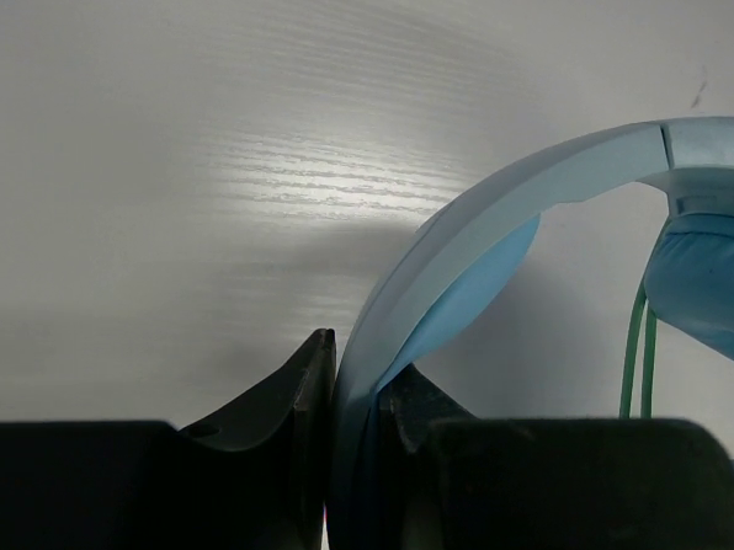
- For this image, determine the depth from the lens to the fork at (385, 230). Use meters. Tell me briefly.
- I can't tell, because I don't see any fork.
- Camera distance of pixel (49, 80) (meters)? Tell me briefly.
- Pixel (49, 80) appears at a camera distance of 0.160 m.
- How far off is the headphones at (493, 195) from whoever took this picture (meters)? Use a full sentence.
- The camera's distance to the headphones at (493, 195) comes out to 0.085 m.
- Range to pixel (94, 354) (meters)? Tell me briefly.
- From the lens, pixel (94, 354) is about 0.165 m away.
